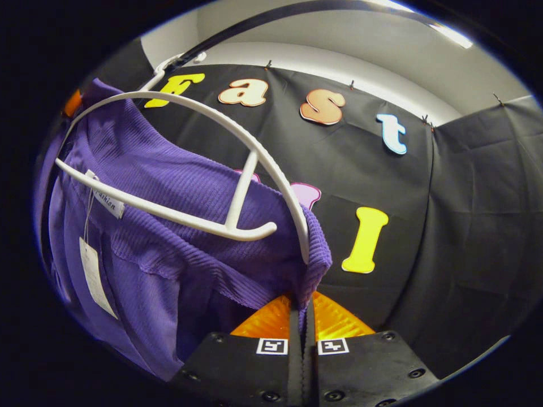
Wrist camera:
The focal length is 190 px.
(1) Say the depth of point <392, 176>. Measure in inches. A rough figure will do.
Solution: Roughly 27 inches
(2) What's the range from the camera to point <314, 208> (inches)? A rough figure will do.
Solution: Roughly 25 inches
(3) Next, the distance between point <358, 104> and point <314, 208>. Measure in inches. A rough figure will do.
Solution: Roughly 27 inches
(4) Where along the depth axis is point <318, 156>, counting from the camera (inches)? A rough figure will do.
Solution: Roughly 26 inches
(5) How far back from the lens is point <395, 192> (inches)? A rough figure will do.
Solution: Roughly 27 inches
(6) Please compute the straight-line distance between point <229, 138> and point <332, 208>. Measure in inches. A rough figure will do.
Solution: Roughly 20 inches
